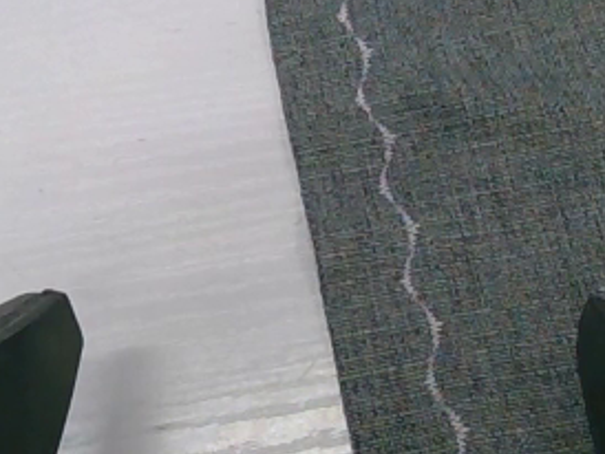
The point at x=89, y=287 is how far from the camera (cm)? A rough figure will do.
18 cm

Please report the distance between the lens and the point at x=199, y=67. Measure in cm. A rough figure will do.
20 cm

What is the depth value of the point at x=369, y=124 (cm)? A rough figure will do.
20 cm

Estimate how far from the lens the point at x=595, y=139 is. Measure in cm. A rough figure will do.
19 cm

The point at x=493, y=241 — depth (cm)? A rough figure will do.
18 cm

Where along the depth axis is the point at x=451, y=113, counting from the camera (cm)? A rough figure will do.
20 cm

What's the range from the camera to the point at x=149, y=82 (cm)? A rough figure will do.
20 cm

